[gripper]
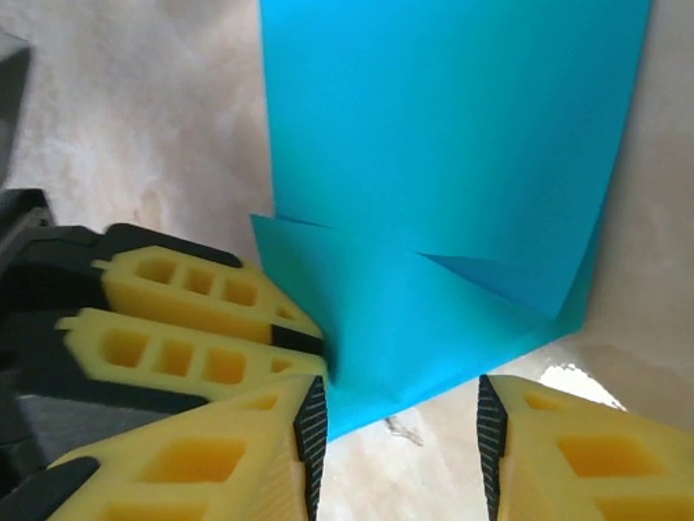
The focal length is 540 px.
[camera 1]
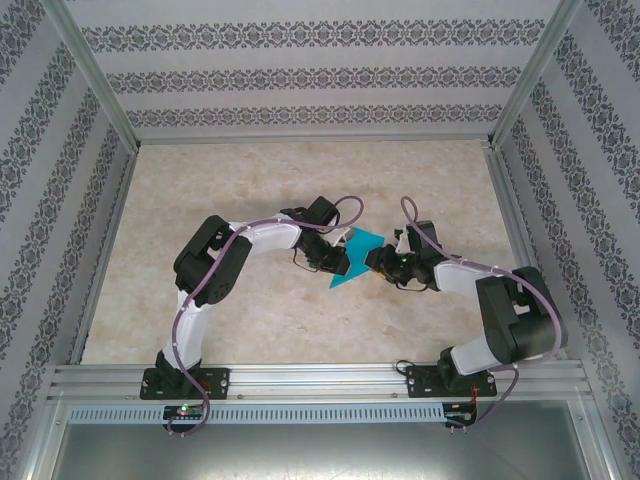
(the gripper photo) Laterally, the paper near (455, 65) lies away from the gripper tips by 1.0 cm to the right.
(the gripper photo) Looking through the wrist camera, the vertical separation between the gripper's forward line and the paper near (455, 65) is 5.0 cm up.
